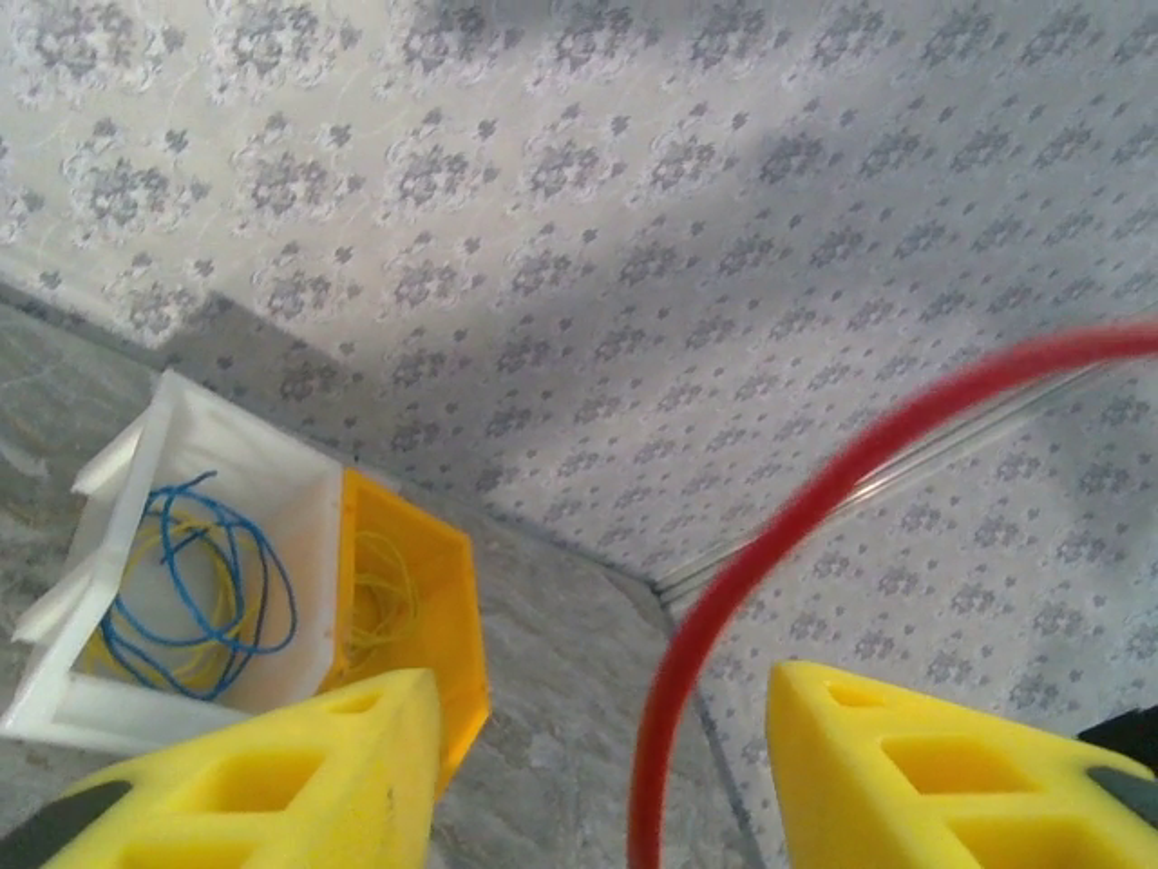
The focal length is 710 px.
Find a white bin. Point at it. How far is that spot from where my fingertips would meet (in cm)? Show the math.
Where the fingertips would meet: at (597, 702), depth ~ 9.3 cm
White bin: at (190, 433), depth ~ 41.0 cm
Ahead = object depth - fingertip depth = 41.0 - 9.3 = 31.7 cm
Right of the fingertips ~ -23.2 cm
Down from the fingertips ~ -3.6 cm
Distance = sqrt(ahead**2 + right**2 + down**2) = sqrt(31.7**2 + (-23.2)**2 + (-3.6)**2) = 39.4 cm
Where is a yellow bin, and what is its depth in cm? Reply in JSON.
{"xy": [388, 534], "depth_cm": 50.1}
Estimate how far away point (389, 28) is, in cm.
38.1
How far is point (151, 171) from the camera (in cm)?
40.2
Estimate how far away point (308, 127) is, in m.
0.408
